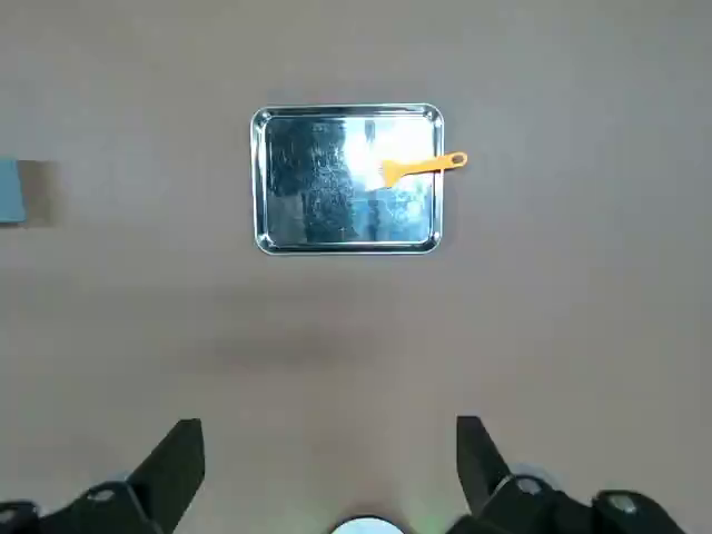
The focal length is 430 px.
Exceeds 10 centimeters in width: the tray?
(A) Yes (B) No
A
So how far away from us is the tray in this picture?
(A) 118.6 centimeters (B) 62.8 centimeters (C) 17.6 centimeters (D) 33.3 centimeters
B
